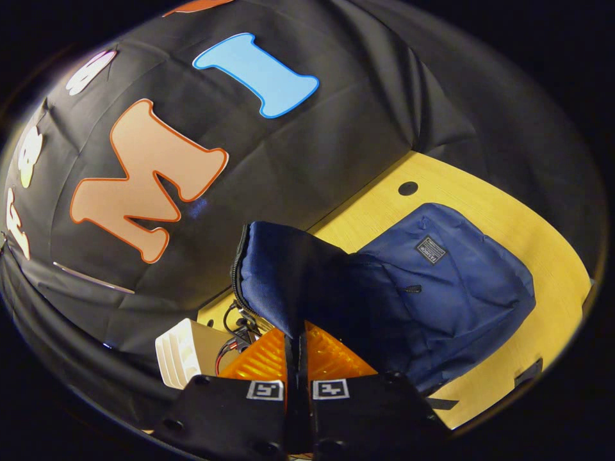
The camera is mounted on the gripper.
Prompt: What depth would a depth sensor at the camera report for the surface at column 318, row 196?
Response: 519 millimetres

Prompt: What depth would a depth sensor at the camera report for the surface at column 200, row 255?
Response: 485 millimetres

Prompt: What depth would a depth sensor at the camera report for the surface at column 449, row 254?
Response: 244 millimetres

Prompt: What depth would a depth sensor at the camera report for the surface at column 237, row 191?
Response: 442 millimetres

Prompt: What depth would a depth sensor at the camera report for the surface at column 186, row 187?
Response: 386 millimetres

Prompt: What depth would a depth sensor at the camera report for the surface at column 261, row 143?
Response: 406 millimetres

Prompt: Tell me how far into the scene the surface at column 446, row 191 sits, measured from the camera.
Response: 401 millimetres

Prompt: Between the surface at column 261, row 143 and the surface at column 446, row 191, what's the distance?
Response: 447 millimetres

